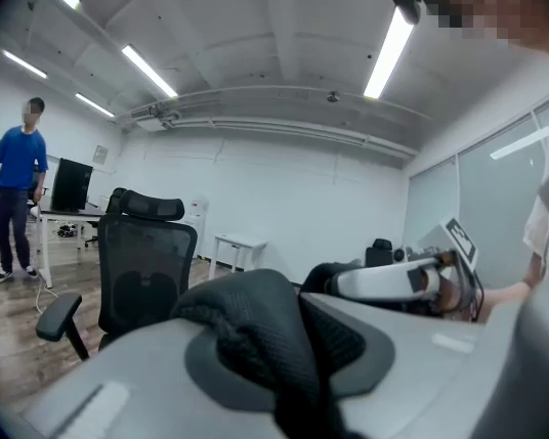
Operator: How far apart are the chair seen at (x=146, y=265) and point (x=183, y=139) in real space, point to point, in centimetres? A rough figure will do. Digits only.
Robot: 395
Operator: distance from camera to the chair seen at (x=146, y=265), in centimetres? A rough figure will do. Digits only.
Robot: 65
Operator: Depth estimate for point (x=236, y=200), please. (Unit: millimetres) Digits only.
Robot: 2996
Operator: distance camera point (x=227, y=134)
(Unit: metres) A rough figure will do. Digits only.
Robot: 3.18
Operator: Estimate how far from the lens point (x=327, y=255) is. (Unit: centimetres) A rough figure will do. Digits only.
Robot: 264
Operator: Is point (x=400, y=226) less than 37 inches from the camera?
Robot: No.
